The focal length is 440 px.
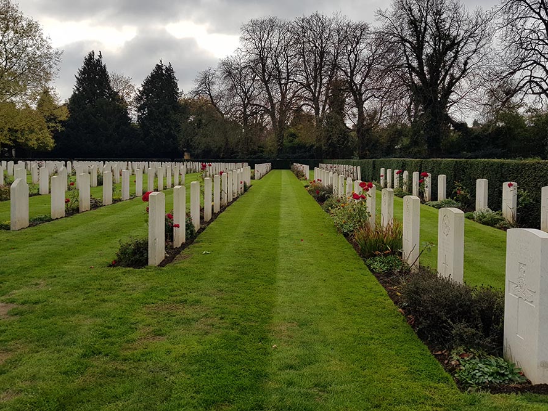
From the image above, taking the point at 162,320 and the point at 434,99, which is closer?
the point at 162,320

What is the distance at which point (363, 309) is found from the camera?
4784 millimetres

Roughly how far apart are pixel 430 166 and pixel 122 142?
46.5 m

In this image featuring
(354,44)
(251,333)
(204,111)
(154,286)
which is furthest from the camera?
(204,111)

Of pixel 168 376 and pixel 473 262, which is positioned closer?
pixel 168 376

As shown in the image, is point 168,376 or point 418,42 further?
point 418,42

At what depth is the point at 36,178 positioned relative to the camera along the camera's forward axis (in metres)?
19.6

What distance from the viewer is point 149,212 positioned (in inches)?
246

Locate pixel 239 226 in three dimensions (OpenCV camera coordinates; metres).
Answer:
(-0.77, 0.47, 9.93)

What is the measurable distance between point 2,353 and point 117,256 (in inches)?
121

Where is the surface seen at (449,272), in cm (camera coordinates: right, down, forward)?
(189, 72, 476)

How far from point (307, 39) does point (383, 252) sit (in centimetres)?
3995

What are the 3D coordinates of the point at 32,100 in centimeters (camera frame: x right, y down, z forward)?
(-1884, -817, 3466)

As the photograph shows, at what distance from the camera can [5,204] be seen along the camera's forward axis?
490 inches

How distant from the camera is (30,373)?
3.23 m

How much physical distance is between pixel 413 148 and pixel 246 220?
28.0 m

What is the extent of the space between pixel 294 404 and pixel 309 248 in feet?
16.4

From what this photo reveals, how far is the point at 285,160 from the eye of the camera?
5115cm

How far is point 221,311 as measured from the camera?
461 cm

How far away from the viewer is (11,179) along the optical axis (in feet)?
59.3

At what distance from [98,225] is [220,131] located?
121 feet

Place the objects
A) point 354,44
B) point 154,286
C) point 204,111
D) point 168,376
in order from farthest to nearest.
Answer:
1. point 204,111
2. point 354,44
3. point 154,286
4. point 168,376

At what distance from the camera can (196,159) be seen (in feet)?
173
